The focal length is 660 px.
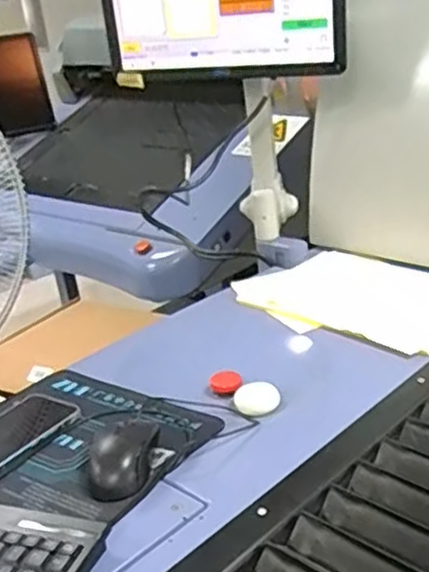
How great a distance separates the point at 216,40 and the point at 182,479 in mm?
691

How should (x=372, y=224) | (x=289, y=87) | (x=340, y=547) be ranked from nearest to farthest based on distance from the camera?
(x=340, y=547) → (x=372, y=224) → (x=289, y=87)

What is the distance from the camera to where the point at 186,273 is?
5.800ft

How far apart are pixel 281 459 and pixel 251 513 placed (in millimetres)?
78

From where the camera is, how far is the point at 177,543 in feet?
1.750

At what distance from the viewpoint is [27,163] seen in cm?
236.4

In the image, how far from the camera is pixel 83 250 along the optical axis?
91.19 inches

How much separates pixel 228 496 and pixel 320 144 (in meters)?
0.702

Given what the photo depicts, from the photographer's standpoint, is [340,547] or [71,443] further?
[71,443]

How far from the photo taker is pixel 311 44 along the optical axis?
3.234 feet

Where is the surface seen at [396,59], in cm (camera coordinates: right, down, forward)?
(27.9, -33.9, 103.5)

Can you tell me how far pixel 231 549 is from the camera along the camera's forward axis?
1.700 feet

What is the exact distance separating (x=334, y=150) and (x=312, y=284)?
24.2 cm

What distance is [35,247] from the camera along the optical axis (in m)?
2.247

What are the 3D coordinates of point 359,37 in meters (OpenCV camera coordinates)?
(0.224, -0.372, 1.050)

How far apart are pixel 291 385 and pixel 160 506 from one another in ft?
0.818

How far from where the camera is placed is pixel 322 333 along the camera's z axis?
845 millimetres

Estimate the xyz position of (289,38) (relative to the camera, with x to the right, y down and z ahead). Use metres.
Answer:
(0.111, -0.347, 0.996)

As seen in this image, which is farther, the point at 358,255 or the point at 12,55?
the point at 12,55

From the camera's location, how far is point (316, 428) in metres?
0.663

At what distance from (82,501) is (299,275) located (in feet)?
1.849

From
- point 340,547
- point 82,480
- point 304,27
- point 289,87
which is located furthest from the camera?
point 289,87
